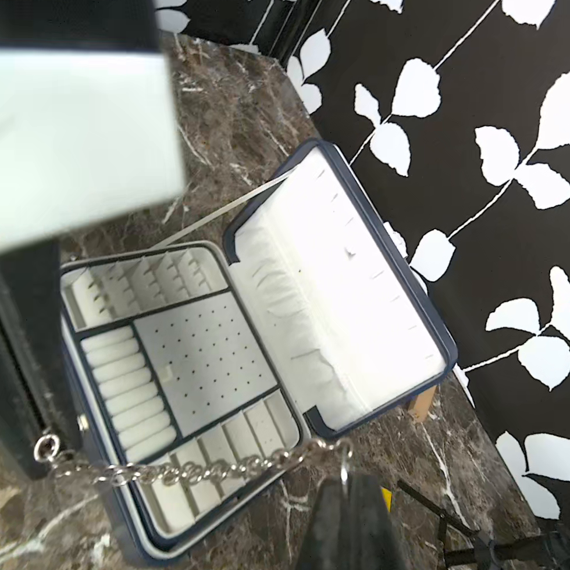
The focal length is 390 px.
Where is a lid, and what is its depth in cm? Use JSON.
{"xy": [359, 345], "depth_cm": 36.3}
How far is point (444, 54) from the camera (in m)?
0.63
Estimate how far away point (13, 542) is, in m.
0.28
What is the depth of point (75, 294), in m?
0.32
